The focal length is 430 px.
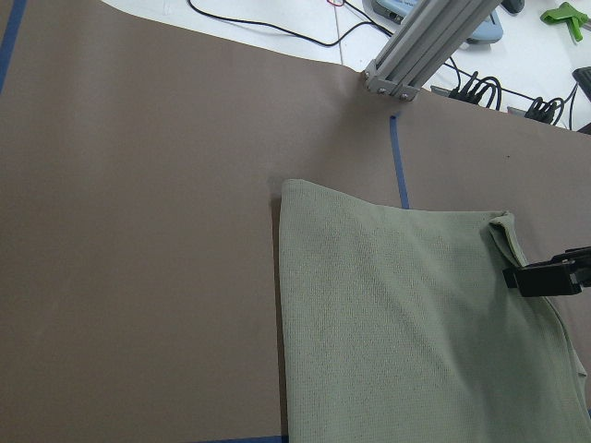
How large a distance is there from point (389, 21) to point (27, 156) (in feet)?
2.195

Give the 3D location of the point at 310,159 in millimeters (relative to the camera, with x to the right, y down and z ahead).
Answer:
(16, -68, 451)

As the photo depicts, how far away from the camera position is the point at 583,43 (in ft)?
3.410

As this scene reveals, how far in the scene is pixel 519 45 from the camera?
0.916 m

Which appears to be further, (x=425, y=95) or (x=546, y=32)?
(x=546, y=32)

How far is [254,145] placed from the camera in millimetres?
431

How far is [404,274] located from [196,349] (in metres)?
0.218

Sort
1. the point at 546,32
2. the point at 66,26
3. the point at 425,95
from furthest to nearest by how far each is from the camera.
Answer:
the point at 546,32 > the point at 425,95 > the point at 66,26

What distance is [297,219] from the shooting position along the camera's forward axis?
0.407 meters

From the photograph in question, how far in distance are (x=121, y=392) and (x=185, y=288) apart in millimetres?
88

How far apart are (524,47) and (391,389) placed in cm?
85.9

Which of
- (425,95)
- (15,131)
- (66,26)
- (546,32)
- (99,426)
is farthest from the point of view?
(546,32)

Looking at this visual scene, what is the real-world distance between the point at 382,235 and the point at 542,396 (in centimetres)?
23.2

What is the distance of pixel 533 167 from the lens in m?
0.593

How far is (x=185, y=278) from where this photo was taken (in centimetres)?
35.1

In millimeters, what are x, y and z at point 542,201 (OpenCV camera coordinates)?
(328, -30, 571)

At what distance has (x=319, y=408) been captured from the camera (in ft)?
1.135

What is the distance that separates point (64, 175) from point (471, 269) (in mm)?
410

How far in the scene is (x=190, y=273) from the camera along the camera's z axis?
1.163 ft

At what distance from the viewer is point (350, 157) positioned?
18.63 inches

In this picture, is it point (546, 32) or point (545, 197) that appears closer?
point (545, 197)

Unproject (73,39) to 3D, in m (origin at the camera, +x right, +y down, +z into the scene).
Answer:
(-0.209, -0.173, 0.401)
